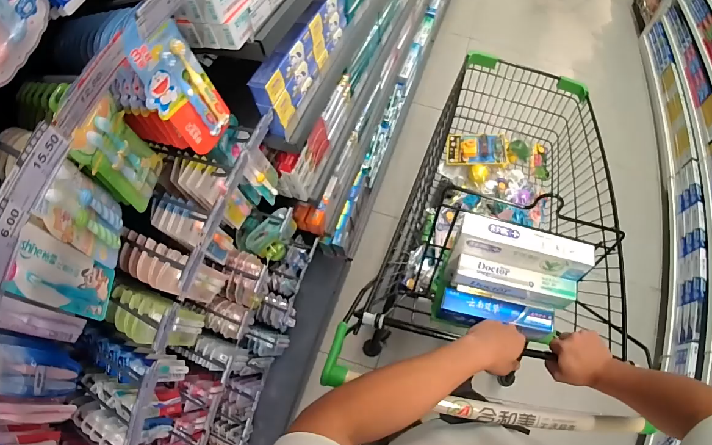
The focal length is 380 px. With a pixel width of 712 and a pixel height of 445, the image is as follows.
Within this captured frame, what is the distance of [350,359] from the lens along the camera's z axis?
4.211 feet

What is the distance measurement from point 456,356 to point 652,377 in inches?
10.10

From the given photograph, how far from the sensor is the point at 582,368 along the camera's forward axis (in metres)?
0.444

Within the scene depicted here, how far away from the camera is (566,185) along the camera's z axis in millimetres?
898

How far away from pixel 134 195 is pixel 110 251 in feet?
0.268

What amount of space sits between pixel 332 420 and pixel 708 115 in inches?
76.23

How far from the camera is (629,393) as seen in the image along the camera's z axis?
0.346 metres

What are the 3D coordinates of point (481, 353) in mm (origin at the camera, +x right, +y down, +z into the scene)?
(159, 173, 446)

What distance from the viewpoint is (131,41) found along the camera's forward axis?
30.5cm

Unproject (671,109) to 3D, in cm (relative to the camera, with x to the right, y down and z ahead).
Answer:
(168.3, -59.0, 139.7)

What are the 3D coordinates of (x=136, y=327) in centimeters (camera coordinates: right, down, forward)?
(-33.3, 16.2, 48.0)

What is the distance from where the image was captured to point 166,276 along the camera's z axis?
0.525 m

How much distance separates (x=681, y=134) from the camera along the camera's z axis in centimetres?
129.1

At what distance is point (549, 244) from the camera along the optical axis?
22.25 inches

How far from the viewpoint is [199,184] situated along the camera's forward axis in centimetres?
57.2

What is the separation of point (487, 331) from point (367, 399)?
19.6 centimetres
